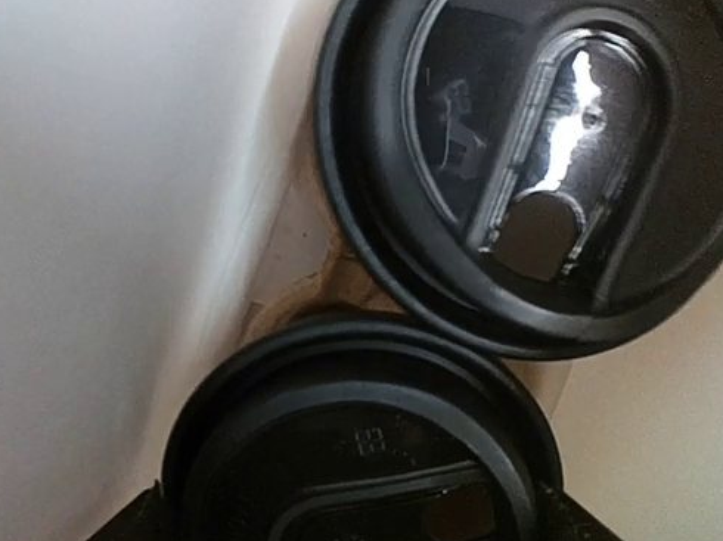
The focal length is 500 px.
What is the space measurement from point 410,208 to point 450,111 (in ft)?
0.069

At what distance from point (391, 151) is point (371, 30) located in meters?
0.023

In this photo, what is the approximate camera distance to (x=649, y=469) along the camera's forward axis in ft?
0.689

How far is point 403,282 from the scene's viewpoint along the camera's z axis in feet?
0.307

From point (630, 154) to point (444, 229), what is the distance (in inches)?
1.85

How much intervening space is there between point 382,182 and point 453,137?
0.67 inches

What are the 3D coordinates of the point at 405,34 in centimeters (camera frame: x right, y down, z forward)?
(0.8, -4.4, 8.5)

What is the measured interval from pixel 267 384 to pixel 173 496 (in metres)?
0.034

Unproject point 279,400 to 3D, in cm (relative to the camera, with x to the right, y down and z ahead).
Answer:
(-1.5, 2.3, 8.6)

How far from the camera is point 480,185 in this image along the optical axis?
3.77 inches

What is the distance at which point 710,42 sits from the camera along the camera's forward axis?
0.089m

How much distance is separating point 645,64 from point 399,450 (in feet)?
0.316

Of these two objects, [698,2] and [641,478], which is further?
[641,478]

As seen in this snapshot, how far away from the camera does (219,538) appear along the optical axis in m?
0.089

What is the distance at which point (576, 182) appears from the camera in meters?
0.098

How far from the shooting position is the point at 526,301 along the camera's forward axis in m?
0.095

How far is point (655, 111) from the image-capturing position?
0.094 meters

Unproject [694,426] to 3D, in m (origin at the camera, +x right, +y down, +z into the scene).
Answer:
(0.169, 0.079, 0.206)

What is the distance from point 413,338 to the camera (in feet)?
0.305

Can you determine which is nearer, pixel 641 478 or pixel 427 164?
pixel 427 164

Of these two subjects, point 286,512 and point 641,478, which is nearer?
point 286,512
